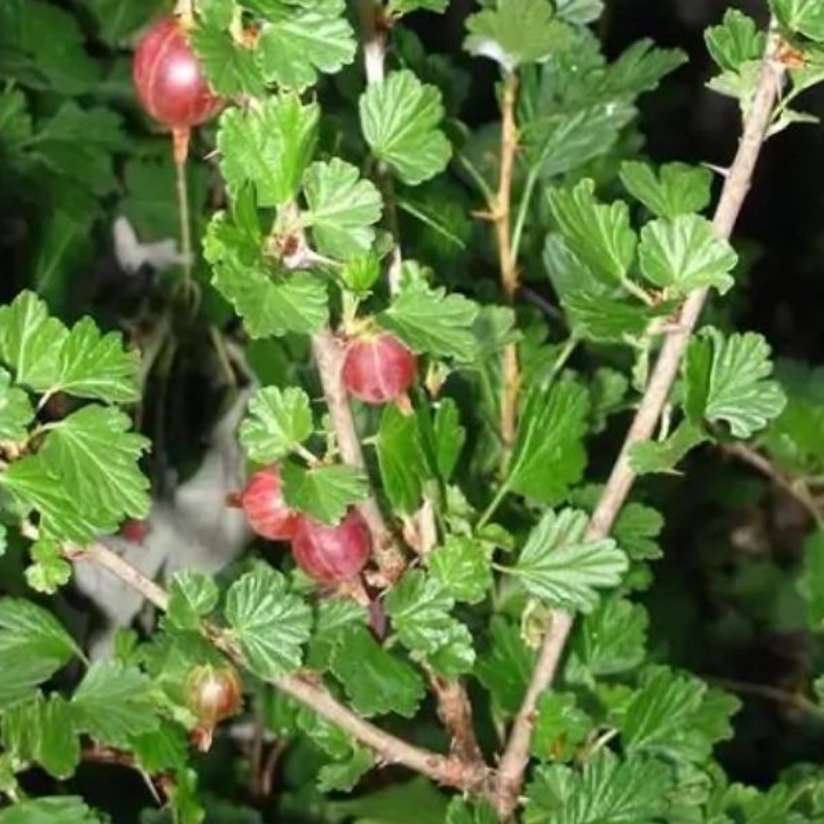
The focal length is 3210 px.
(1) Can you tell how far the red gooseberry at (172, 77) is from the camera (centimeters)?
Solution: roughly 53.7 cm
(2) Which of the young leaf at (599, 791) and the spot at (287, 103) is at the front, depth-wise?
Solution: the spot at (287, 103)
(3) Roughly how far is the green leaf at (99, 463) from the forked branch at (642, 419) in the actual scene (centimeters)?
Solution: roughly 9.7 cm
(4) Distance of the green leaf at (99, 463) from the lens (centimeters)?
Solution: roughly 52.6 cm
